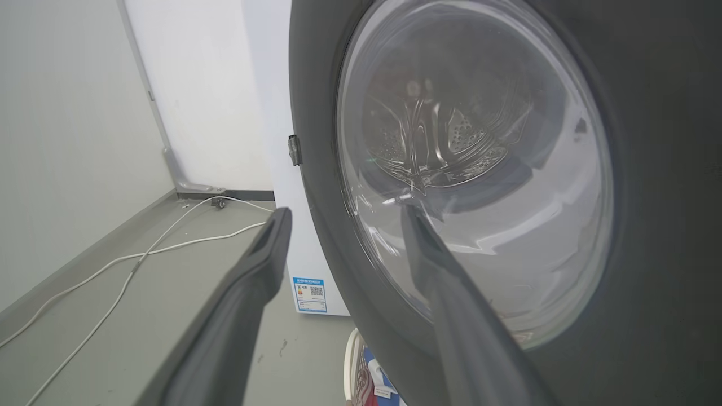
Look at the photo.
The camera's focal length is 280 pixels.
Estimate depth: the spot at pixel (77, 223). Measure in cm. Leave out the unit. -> 79.6
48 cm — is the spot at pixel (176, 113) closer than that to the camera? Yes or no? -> no
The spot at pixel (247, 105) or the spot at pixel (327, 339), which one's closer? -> spot at pixel (327, 339)
